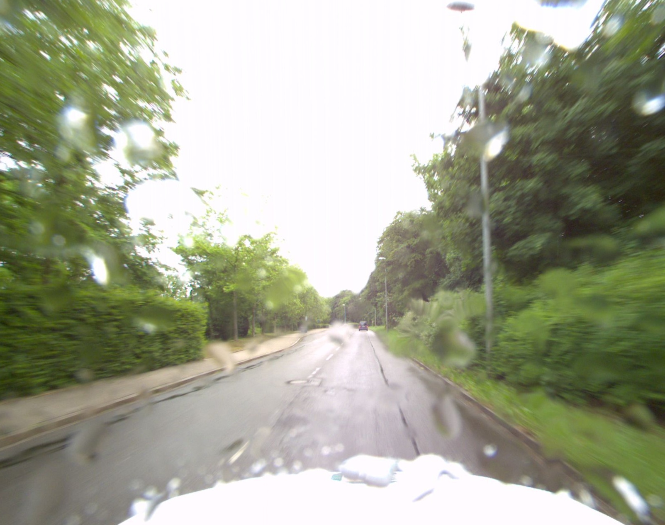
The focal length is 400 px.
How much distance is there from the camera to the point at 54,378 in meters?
9.57

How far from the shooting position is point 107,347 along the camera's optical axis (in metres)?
11.5

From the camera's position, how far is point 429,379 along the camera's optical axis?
10.2 meters

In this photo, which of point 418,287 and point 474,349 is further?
point 418,287

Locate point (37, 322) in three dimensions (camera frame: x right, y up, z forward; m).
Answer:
(-6.42, -1.34, 9.17)

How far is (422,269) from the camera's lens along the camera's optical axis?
123ft

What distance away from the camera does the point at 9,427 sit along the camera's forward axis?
6160 mm

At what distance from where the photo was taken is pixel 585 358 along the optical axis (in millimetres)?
5018

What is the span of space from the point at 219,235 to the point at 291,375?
23.0 meters

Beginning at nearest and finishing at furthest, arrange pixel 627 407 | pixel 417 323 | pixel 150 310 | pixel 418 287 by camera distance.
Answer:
pixel 627 407 → pixel 150 310 → pixel 417 323 → pixel 418 287

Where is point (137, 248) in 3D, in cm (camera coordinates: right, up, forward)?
(-1261, 79, 2756)

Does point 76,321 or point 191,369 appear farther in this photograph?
point 191,369

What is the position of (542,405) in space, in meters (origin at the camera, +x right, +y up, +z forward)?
(2.92, -1.94, 5.18)

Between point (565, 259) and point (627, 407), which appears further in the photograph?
point (565, 259)

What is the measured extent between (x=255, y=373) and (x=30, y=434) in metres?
7.08

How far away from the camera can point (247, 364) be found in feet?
52.9

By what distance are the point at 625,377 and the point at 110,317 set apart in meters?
12.0

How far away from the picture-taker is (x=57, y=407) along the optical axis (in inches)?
306

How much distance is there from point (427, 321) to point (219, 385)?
1132 cm

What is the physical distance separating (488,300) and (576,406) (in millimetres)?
3594

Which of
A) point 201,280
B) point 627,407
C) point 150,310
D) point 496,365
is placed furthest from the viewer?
point 201,280

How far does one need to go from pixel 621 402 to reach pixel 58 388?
37.3 ft

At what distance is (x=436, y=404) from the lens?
23.1 feet
